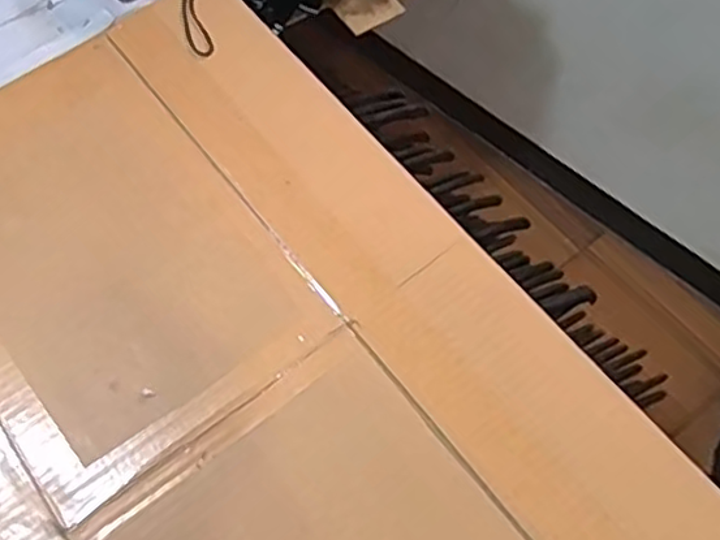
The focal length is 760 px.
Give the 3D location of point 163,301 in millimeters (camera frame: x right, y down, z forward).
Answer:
(-156, 25, 576)

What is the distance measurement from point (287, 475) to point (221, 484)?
4.7 centimetres

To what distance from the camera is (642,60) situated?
172.7 centimetres

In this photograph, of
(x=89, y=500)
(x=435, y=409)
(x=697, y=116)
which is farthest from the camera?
(x=697, y=116)

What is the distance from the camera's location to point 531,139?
6.320ft

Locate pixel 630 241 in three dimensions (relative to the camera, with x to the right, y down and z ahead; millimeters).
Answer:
(629, -69, 1964)

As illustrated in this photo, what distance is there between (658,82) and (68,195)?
146.0cm

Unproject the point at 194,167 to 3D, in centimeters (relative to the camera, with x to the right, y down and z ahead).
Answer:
(-14.2, -8.7, 62.8)

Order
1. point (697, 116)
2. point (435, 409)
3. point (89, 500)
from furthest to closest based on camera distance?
point (697, 116) > point (435, 409) > point (89, 500)

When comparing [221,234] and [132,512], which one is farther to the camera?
[221,234]

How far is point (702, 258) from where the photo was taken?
184.3 cm

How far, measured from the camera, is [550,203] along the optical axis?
6.222ft

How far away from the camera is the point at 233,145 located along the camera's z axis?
25.27 inches

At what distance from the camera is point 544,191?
6.267 ft

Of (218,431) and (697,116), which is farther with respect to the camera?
(697,116)

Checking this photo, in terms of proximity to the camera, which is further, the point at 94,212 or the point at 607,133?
the point at 607,133

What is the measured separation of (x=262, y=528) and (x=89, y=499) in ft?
0.406

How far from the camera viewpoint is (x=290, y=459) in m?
0.541

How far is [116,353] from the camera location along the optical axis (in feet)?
1.813

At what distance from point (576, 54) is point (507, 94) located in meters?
0.181

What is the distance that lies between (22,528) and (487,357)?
13.99 inches

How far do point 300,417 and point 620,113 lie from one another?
1458 millimetres

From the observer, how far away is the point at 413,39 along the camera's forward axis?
1880 mm
